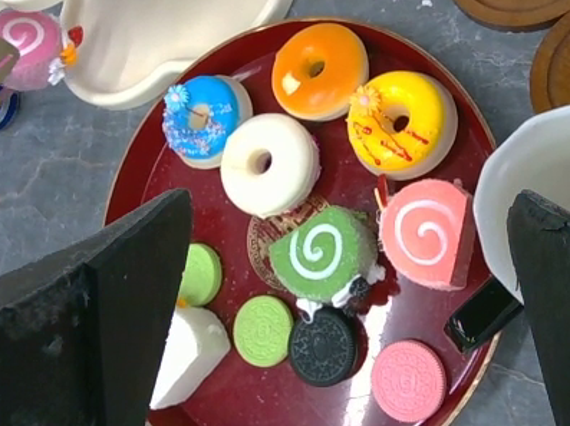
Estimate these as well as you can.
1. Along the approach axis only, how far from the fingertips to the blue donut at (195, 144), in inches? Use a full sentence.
Along the gripper's pointing direction, the blue donut at (195, 144) lies ahead of the fingertips by 6.5 in.
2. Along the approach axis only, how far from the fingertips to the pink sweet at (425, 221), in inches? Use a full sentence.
Along the gripper's pointing direction, the pink sweet at (425, 221) lies ahead of the fingertips by 3.2 in.
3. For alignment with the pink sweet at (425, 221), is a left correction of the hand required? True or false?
false
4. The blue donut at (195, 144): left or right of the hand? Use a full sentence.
For alignment with the blue donut at (195, 144), the direction of travel is left.
